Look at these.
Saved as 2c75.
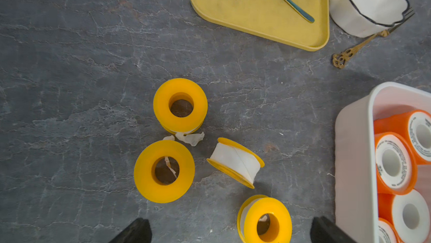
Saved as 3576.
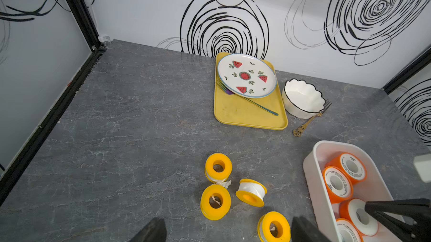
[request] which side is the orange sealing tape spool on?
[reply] Right
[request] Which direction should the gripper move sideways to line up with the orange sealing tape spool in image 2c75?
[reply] Right
